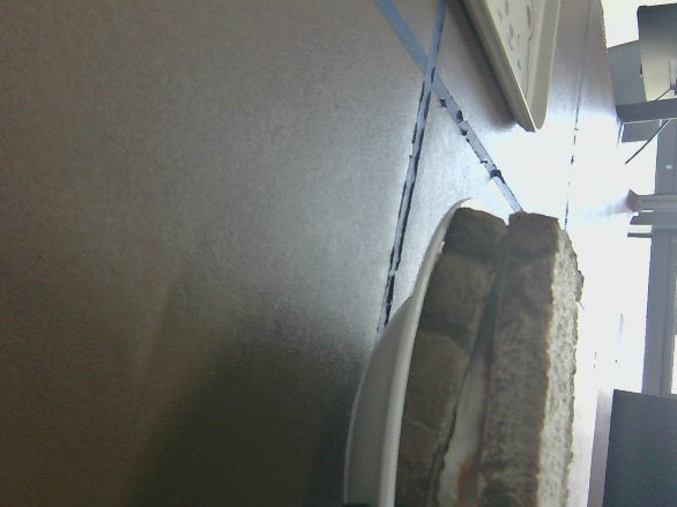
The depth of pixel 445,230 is 6.7 in.
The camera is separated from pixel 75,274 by 4.6 in.
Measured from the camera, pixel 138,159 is 5.0 in away.
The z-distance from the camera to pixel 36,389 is 4.3 in.
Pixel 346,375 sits 8.4 in from the camera.
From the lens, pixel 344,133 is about 8.0 in away.
